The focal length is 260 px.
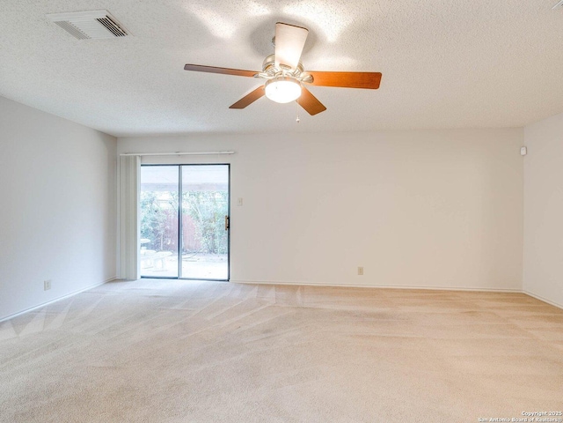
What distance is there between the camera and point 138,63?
217 centimetres

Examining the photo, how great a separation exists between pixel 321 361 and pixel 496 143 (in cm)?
407

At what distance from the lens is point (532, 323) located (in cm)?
285

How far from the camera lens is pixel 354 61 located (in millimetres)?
2107

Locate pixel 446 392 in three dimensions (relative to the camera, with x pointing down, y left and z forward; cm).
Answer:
(125, -114, 181)

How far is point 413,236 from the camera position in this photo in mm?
4082

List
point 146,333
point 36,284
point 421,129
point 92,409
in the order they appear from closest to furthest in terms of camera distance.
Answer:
point 92,409
point 146,333
point 36,284
point 421,129

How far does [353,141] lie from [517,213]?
8.70 ft

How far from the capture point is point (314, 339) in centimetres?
251

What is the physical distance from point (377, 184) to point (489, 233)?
1.79 m

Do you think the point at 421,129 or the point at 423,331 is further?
the point at 421,129

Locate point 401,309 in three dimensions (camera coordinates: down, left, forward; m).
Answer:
(1.22, -1.50, 3.27)

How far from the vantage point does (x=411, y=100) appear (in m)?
2.90

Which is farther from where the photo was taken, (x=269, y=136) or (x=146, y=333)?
(x=269, y=136)

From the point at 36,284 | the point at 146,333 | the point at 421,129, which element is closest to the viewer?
the point at 146,333

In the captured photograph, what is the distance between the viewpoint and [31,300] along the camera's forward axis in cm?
319

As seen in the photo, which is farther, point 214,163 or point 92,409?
point 214,163

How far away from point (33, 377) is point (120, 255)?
9.36 feet

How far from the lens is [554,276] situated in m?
3.40

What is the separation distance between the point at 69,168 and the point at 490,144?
242 inches

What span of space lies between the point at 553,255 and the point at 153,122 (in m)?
5.67

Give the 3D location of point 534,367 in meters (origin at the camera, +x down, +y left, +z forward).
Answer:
(1.24, -2.01, 2.08)

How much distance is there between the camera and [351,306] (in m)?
3.38
